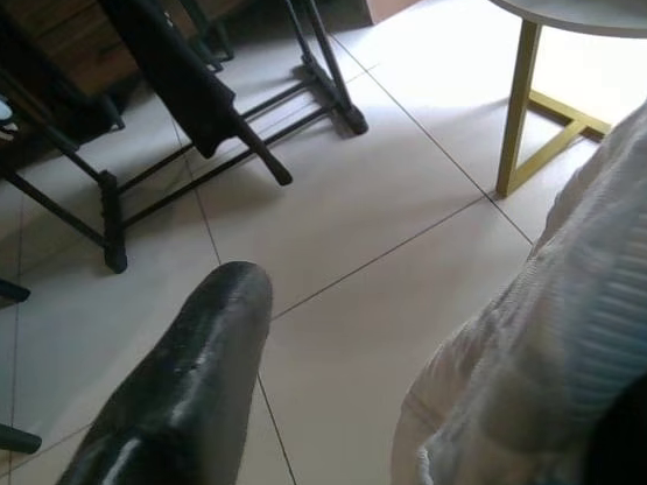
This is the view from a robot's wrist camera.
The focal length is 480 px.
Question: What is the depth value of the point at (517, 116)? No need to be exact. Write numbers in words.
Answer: seven hundred forty-one millimetres

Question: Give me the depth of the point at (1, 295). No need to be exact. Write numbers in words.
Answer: one thousand eighty-seven millimetres

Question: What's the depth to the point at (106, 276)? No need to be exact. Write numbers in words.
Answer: one thousand sixty-eight millimetres

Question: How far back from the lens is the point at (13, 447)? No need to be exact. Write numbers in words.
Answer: eight hundred sixty-six millimetres

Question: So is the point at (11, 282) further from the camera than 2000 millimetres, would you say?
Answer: no

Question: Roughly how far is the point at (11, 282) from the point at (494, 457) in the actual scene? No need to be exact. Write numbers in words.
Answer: one thousand two hundred ninety millimetres

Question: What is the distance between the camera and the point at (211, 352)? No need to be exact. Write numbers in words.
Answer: sixty-six millimetres

